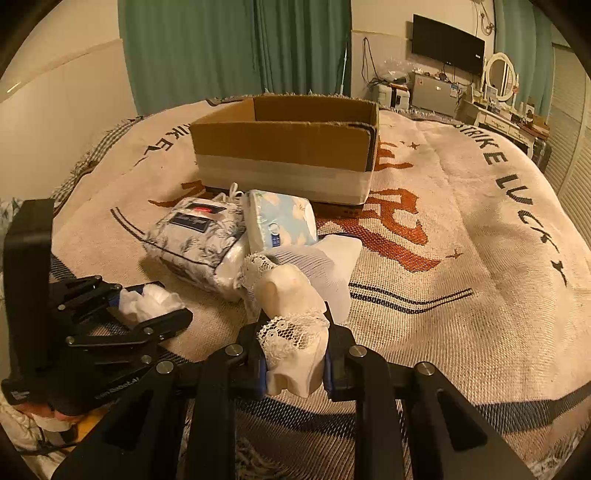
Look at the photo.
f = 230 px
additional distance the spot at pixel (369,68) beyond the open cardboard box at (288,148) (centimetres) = 129
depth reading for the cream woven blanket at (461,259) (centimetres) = 20
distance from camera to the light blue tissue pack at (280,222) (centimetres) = 18
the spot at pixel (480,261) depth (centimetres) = 17
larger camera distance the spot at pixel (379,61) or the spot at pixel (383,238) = spot at pixel (379,61)
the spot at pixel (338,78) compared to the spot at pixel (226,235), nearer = spot at pixel (226,235)
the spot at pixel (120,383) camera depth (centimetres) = 7
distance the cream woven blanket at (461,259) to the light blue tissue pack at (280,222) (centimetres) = 19
